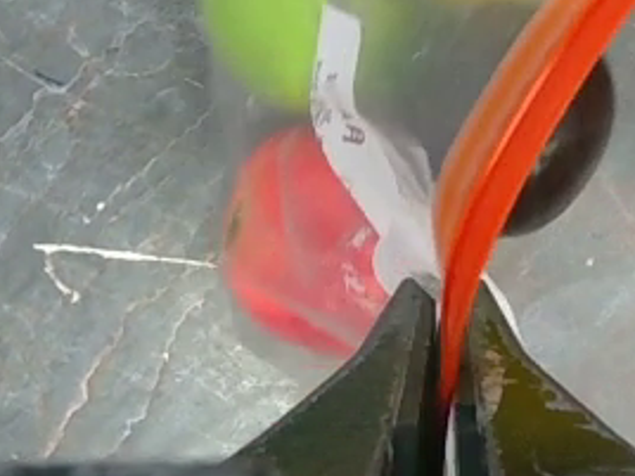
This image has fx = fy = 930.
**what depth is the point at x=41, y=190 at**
about 0.352 metres

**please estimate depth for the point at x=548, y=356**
about 0.352 metres

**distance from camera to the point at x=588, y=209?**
about 0.343 metres

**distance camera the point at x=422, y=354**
about 0.110 metres

